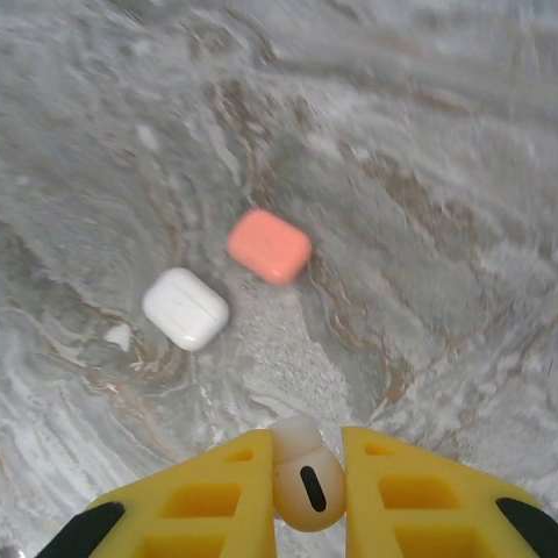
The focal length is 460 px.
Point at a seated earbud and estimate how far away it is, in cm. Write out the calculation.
Location: (308, 479)
Opposite edges: (304, 416), (311, 530)
Span in the image = √((311 - 304)² + (530 - 416)²) = 114 px
Real span ≈ 2.2 cm
Depth = focal length × real span / span in the image = 460 × 2.2 / 114 = 8.9 cm
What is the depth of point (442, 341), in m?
0.309
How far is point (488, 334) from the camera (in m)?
0.307
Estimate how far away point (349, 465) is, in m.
0.074
